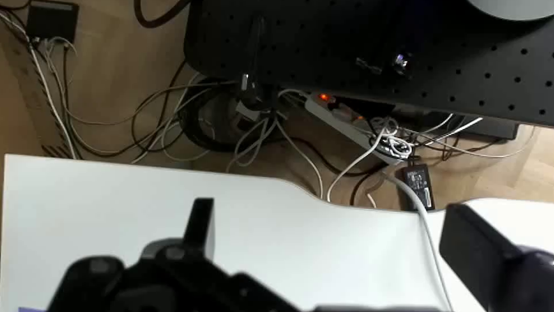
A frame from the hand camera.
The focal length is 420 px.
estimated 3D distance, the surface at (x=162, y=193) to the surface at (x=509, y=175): 102 cm
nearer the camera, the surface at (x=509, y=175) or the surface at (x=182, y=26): the surface at (x=509, y=175)
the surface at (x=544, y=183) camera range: 122 cm
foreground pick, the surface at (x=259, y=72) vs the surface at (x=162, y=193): the surface at (x=259, y=72)
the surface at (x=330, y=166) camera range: 132 cm
